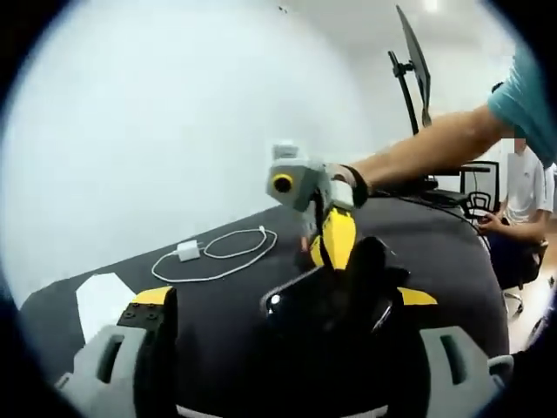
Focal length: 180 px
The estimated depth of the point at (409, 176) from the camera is 9.6 in.
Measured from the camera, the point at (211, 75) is 21.0 in away.
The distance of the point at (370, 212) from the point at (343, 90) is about 54.9 in.
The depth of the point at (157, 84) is 15.4 in.
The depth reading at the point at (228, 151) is 24.3 in.
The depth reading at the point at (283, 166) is 8.4 in.
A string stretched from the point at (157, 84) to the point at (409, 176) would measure 28.5 in.
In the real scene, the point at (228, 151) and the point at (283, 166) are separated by 18.7 in, point to point.
